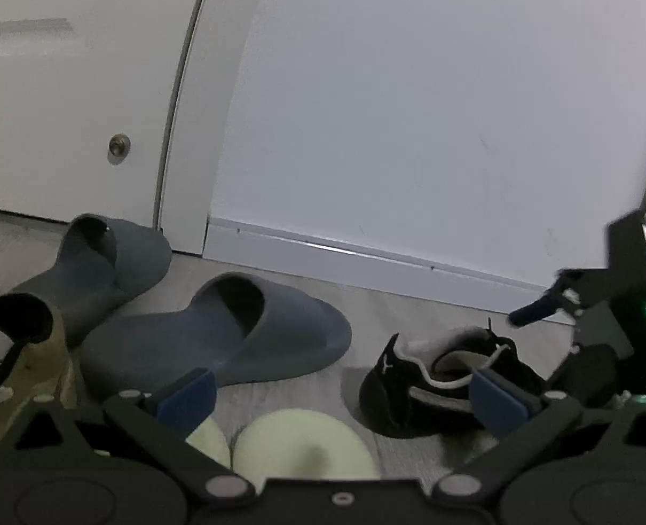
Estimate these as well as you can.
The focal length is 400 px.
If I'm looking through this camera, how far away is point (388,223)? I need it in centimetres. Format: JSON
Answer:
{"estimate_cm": 54.8}
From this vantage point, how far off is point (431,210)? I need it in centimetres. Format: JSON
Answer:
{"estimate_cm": 54.7}
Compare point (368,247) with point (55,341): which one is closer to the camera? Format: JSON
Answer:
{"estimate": "point (55,341)"}
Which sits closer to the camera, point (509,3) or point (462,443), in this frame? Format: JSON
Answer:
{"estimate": "point (462,443)"}
